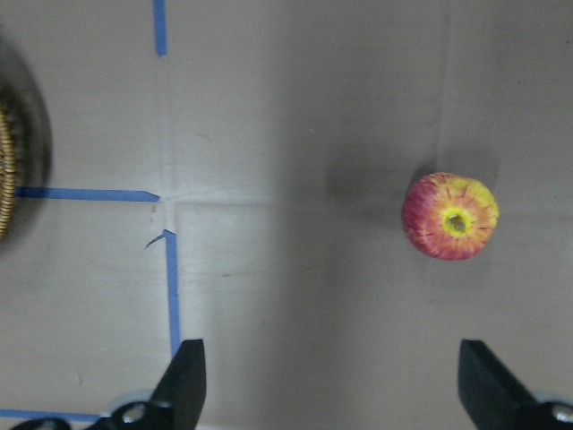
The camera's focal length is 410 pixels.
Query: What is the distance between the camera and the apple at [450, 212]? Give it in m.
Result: 0.338 m.
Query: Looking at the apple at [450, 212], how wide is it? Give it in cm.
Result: 7.4 cm.
